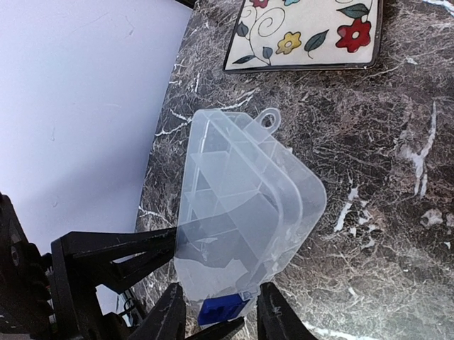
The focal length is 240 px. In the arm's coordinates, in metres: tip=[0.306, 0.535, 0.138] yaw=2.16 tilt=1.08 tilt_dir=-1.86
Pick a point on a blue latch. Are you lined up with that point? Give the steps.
Blue latch: at (223, 310)
Spot straight below the gripper: (221, 293)
Offset right in the picture ≈ 0.002 m
Offset up in the picture ≈ -0.007 m
Picture right, in the arm's axes = (cos(yaw), sin(yaw)) = (cos(2.16), sin(2.16)) = (-0.556, 0.831)
Picture up, in the arm's axes = (-sin(yaw), cos(yaw)) = (-0.831, -0.556)
Move = offset right × picture right + offset up × picture up = 0.002 × (-0.556, 0.831) + (-0.007) × (-0.831, -0.556) = (0.005, 0.006) m
Goal = tip + move = (0.306, 0.535) + (0.005, 0.006) = (0.311, 0.541) m
Distance to move = √(0.005² + 0.006²) = 0.008 m
Lined up (within 0.02 m)? 0.008 < 0.02, so yes
